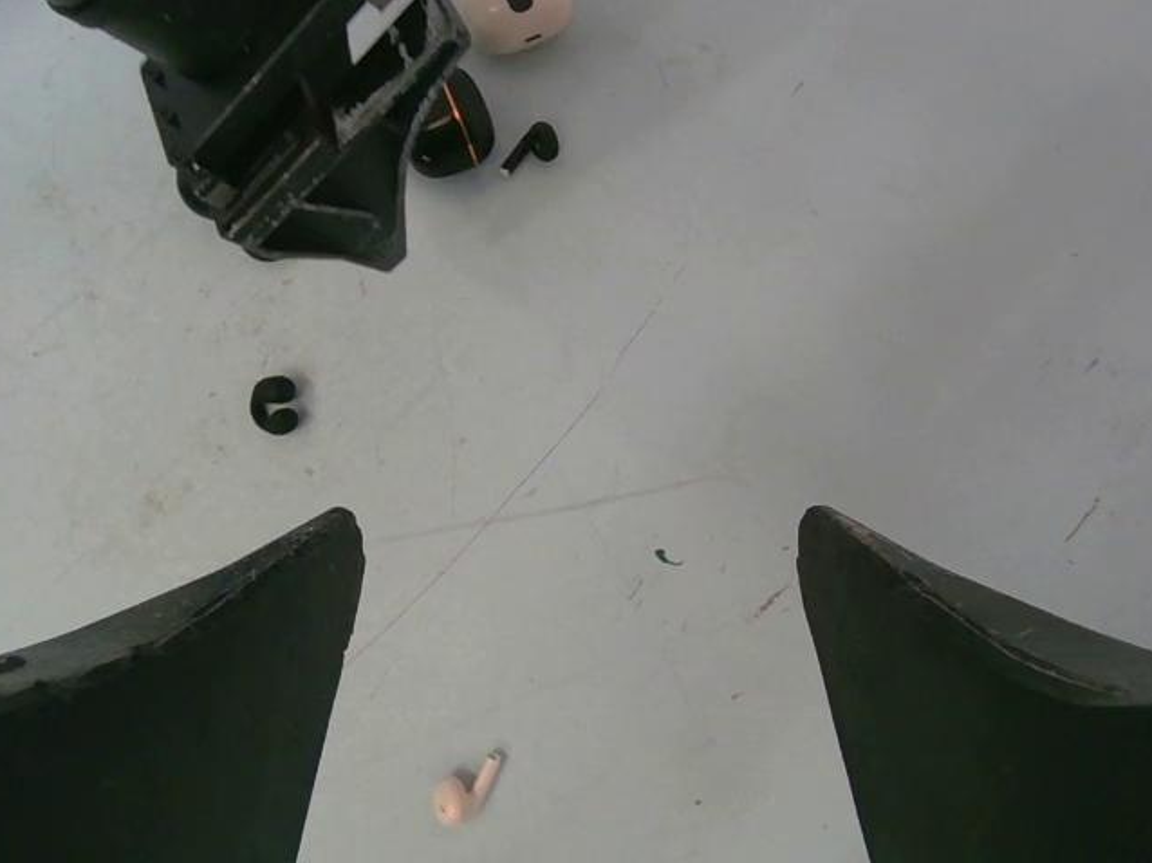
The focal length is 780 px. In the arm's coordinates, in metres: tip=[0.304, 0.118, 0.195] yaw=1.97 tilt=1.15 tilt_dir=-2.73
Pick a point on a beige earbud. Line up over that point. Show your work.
Beige earbud: pixel (457, 804)
Where the gripper would land: (593, 588)
Gap right in the image ≈ -0.055 m
Gap up in the image ≈ -0.084 m
Image right, in the arm's axes = (cos(yaw), sin(yaw)) = (cos(1.97), sin(1.97)) = (-0.389, 0.921)
Image up, in the arm's axes = (-sin(yaw), cos(yaw)) = (-0.921, -0.389)
Move = gap right · image right + gap up · image up = -0.055 · (-0.389, 0.921) + (-0.084) · (-0.921, -0.389) = (0.099, -0.018) m
Target = tip + move = (0.304, 0.118) + (0.099, -0.018) = (0.403, 0.100) m
Length of the move = √(0.099² + (-0.018)²) = 0.101 m
Already lined up (within 0.02 m)? 0.101 ≥ 0.02, so no
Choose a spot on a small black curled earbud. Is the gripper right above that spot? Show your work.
Small black curled earbud: pixel (277, 421)
Where the gripper would land: (593, 588)
Gap right in the image ≈ -0.140 m
Gap up in the image ≈ 0.073 m
Image right, in the arm's axes = (cos(yaw), sin(yaw)) = (cos(1.97), sin(1.97)) = (-0.389, 0.921)
Image up, in the arm's axes = (-sin(yaw), cos(yaw)) = (-0.921, -0.389)
Move = gap right · image right + gap up · image up = -0.140 · (-0.389, 0.921) + 0.073 · (-0.921, -0.389) = (-0.013, -0.157) m
Target = tip + move = (0.304, 0.118) + (-0.013, -0.157) = (0.291, -0.039) m
Length of the move = √((-0.013)² + (-0.157)²) = 0.158 m
Lined up (within 0.02 m)? 0.158 ≥ 0.02, so no
